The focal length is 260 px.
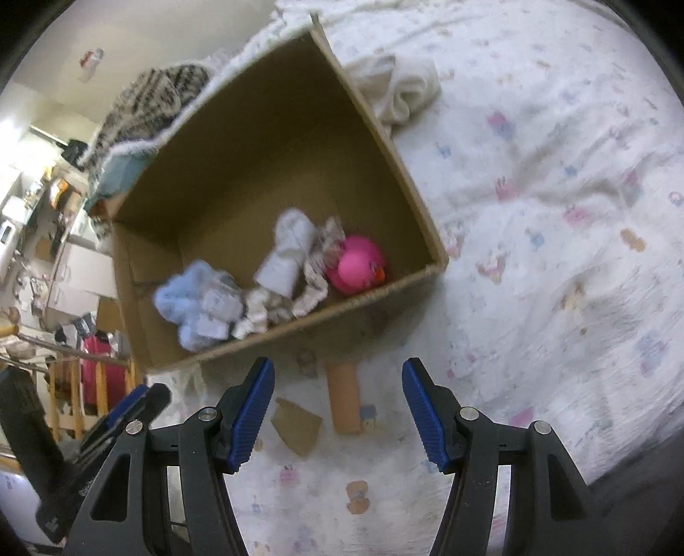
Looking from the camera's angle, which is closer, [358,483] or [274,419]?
[358,483]

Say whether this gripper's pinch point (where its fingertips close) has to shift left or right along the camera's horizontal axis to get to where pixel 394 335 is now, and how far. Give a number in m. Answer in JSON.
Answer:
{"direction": "right", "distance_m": 0.036}

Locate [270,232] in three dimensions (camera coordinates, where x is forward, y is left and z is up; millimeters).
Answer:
(241, 66, 62)

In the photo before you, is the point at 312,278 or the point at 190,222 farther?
the point at 190,222

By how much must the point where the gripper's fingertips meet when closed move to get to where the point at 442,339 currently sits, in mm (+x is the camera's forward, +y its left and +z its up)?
(27, -64, 10)

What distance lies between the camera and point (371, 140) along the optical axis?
19.9 centimetres

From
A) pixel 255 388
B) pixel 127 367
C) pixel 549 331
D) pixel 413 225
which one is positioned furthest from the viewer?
pixel 127 367

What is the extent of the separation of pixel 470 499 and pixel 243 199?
29.1 centimetres

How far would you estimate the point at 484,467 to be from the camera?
48 millimetres

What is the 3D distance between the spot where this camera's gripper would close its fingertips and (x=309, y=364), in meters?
0.087

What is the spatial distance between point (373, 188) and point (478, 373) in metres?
0.159

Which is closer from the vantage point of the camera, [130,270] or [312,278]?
[312,278]

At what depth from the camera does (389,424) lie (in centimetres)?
16.2

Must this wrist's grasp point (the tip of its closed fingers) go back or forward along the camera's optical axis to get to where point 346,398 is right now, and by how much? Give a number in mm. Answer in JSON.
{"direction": "forward", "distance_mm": 47}

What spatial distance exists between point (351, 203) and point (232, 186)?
0.477 feet

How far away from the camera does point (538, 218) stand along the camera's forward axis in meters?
0.149

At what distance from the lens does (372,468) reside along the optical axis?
0.156 m

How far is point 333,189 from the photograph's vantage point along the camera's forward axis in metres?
0.215

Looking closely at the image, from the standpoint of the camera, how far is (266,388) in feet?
0.332

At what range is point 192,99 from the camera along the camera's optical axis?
0.632 m

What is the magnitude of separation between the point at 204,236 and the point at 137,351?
0.501 ft

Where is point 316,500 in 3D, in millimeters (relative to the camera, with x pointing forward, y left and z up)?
(163, 18, -161)

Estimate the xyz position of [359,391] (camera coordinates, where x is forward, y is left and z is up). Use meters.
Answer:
(0.177, -0.014, -0.067)

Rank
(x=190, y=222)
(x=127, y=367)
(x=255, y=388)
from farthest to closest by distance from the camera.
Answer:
(x=127, y=367)
(x=190, y=222)
(x=255, y=388)

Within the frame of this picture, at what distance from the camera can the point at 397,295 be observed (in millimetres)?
188

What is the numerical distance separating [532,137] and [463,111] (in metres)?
0.074

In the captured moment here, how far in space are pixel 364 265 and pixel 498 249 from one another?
9.5 cm
